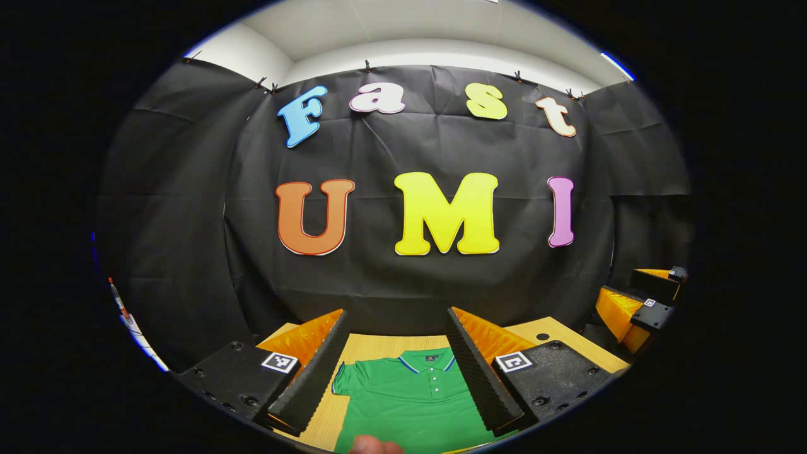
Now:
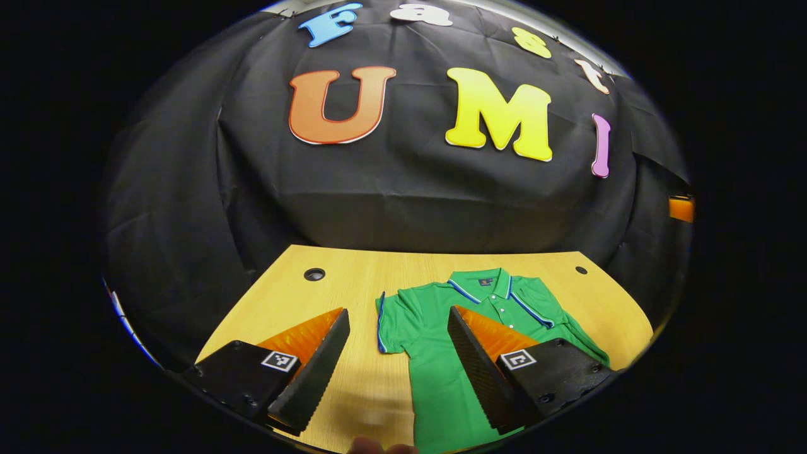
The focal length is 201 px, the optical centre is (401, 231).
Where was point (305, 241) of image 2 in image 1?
[297, 321]
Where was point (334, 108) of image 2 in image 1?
[309, 222]
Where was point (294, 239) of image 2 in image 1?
[289, 319]
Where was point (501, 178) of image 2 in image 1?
[447, 277]
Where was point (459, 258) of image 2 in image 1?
[418, 339]
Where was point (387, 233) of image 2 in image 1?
[357, 322]
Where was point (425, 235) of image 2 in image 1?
[387, 324]
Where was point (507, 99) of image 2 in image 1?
[449, 199]
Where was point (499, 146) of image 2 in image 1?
[443, 250]
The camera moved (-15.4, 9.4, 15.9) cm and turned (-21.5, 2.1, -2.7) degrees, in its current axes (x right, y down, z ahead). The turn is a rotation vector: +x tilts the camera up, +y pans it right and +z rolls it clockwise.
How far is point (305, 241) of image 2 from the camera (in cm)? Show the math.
In image 1: (297, 321)
Lens distortion: too large to triangulate
Depth ≈ 57.2 cm
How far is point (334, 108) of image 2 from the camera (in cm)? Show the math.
In image 1: (309, 222)
Lens distortion: too large to triangulate
Depth ≈ 42.2 cm
